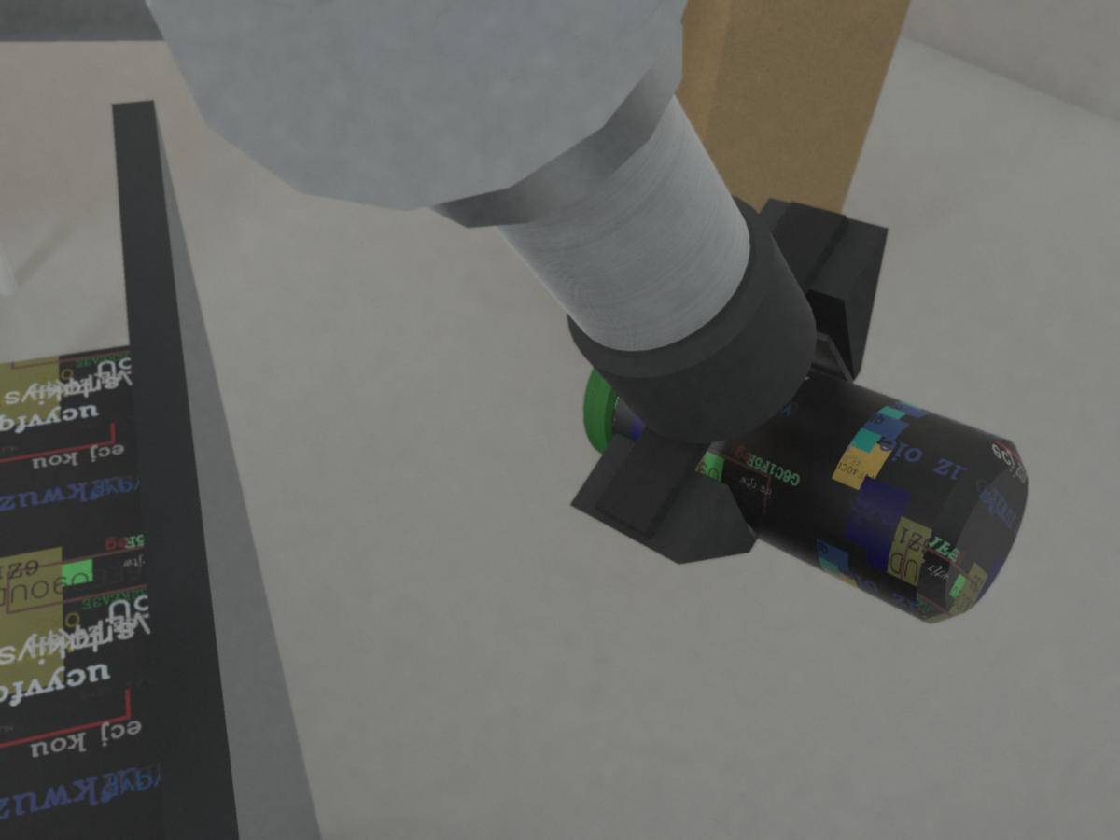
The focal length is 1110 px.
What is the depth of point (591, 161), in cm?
22.3
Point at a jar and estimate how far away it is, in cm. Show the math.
Position in the image: (864, 490)
Opposite edges: (822, 571), (906, 402)
Apparent size = √((906 − 822)² + (571 − 402)²) = 189 px
True size ≈ 6.1 cm
Depth = focal length × true size ÷ apparent size = 1110 × 6.1 ÷ 189 = 35.8 cm
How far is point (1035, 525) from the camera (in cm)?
162.9
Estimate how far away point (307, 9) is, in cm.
16.4
